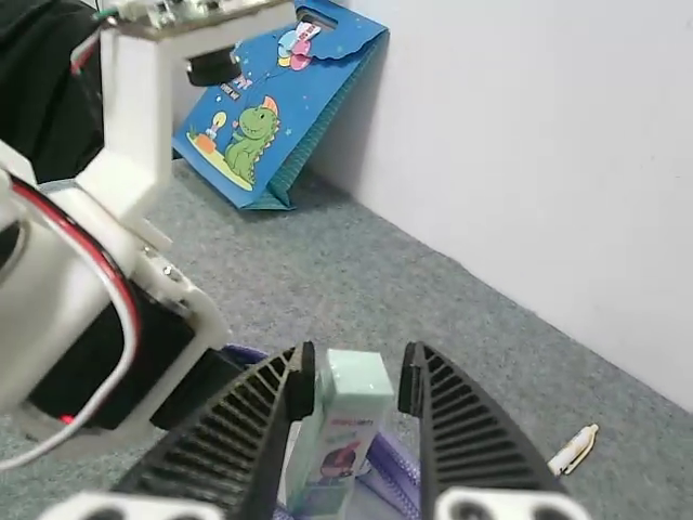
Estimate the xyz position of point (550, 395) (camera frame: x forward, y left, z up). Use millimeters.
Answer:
(413, -163, -113)

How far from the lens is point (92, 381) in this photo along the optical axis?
0.476ft

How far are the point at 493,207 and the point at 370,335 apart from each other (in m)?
0.206

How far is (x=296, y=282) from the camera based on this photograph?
0.477 meters

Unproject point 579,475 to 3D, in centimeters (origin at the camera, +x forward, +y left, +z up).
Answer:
(35.8, -16.3, -15.6)

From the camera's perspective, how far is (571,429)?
0.388 m

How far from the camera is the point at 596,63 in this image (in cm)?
41.5

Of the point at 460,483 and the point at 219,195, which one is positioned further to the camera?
the point at 219,195

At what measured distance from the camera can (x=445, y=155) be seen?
0.552 m

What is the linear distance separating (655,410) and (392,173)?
374 mm

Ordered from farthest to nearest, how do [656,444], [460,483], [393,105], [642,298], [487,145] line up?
[393,105]
[487,145]
[642,298]
[656,444]
[460,483]

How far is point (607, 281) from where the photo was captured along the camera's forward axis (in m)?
0.465

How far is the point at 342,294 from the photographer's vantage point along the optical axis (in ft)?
1.556

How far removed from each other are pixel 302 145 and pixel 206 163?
13.1 cm

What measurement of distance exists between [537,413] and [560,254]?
171mm

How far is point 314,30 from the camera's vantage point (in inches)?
22.60

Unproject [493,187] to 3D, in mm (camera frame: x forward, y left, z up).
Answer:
(522, -146, 78)

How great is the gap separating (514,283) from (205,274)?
32.5cm

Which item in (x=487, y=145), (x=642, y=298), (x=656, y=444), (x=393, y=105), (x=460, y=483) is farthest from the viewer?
(x=393, y=105)

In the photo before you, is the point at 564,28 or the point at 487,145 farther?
the point at 487,145

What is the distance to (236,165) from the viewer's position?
1.932 feet

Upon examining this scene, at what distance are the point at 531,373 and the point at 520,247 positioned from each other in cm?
14.7

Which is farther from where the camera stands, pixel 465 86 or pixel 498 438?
pixel 465 86
